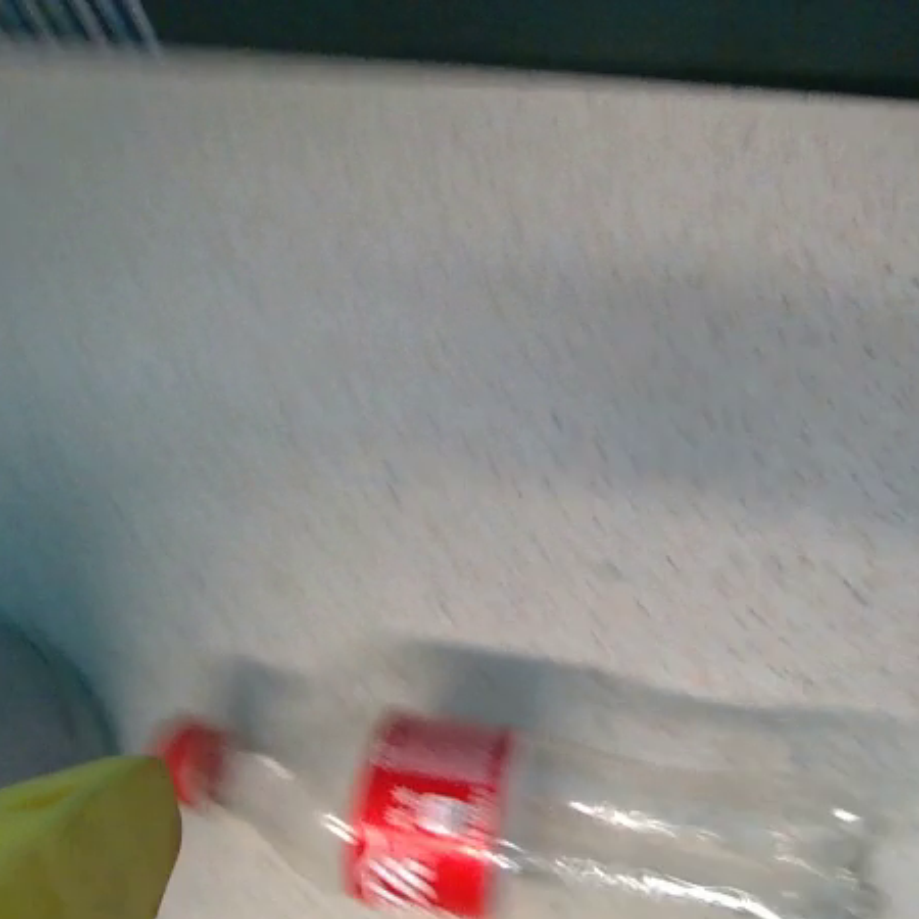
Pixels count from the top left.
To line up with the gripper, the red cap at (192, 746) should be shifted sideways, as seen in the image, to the right.
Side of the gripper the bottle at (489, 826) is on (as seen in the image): left
